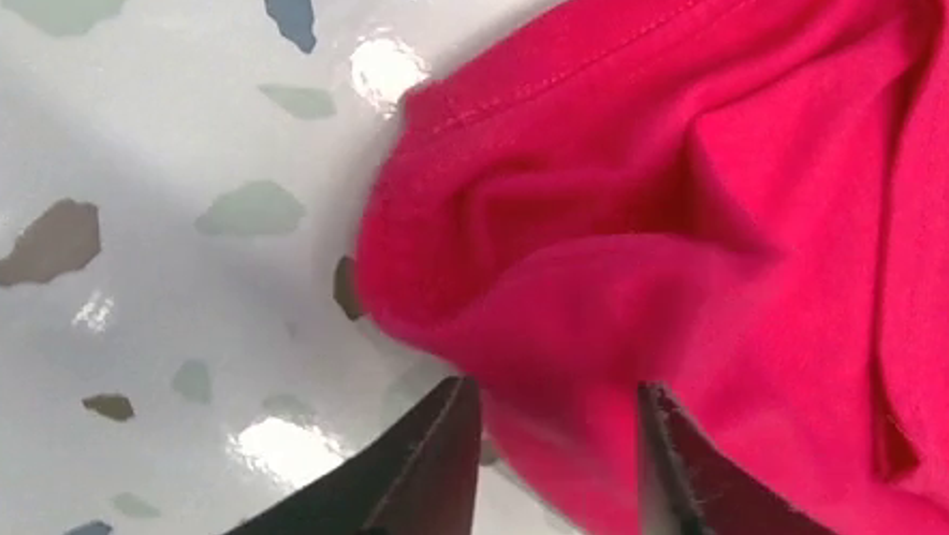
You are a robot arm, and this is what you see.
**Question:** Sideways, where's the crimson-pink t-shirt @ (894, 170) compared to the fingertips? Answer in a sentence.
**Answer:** Seen from the wrist camera, the crimson-pink t-shirt @ (894, 170) is offset from the fingertips by 0.088 m to the right.

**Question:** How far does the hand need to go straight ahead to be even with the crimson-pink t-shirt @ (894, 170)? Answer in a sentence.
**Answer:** Looking down the gripper's axis, the fingertips are behind the crimson-pink t-shirt @ (894, 170) by 0.086 m.

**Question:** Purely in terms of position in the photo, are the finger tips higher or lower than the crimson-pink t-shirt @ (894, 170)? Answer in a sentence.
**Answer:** In the photo, the finger tips appear lower than the crimson-pink t-shirt @ (894, 170).

